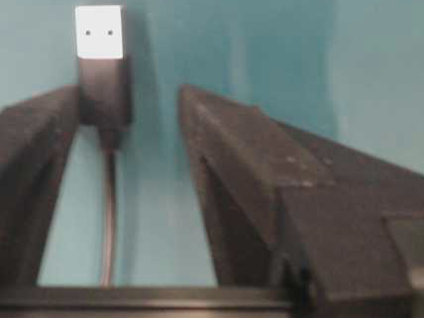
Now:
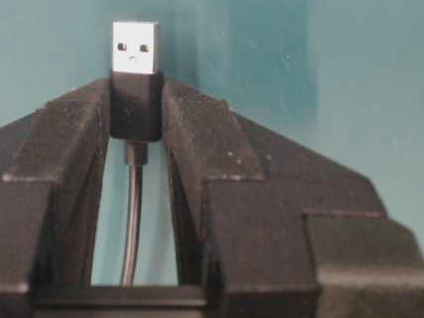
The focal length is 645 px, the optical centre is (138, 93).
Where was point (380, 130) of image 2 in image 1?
[336, 107]
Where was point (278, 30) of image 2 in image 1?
[215, 10]
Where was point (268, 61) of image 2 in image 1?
[208, 44]
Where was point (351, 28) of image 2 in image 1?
[292, 1]
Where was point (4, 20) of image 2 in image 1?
out of view
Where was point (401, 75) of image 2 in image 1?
[352, 47]
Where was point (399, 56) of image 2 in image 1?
[347, 27]
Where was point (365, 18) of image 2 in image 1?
out of view
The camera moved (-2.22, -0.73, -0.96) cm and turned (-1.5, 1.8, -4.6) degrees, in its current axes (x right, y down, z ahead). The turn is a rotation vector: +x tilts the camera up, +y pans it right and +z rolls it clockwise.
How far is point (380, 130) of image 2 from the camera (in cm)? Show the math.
Same point in image 1: (336, 107)
Lens distortion: small
Corrected for the turn = (336, 107) rotated by (1.5, -1.8, 4.6) degrees = (313, 105)
Shift in x = 313 − 380 = -67 px
Pixels from centre = 313 − 138 = 175 px
Depth = (focal length × move right − pixels from centre × move ahead) ÷ shift = (645 × (-2.22) − 175 × (-0.96)) ÷ (-67) = (-1431.9 − (-168)) ÷ (-67) = -1263.9 ÷ (-67) = 18.9 cm
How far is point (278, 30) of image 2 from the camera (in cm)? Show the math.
Same point in image 1: (215, 10)
Lens distortion: small
Corrected for the turn = (215, 10) rotated by (1.5, -1.8, 4.6) degrees = (202, -1)
Shift in x = 202 − 278 = -76 px
Pixels from centre = 202 − 138 = 64 px
Depth = (focal length × move right − pixels from centre × move ahead) ÷ shift = (645 × (-2.22) − 64 × (-0.96)) ÷ (-76) = (-1431.9 − (-61.44)) ÷ (-76) = -1370.46 ÷ (-76) = 18.0 cm
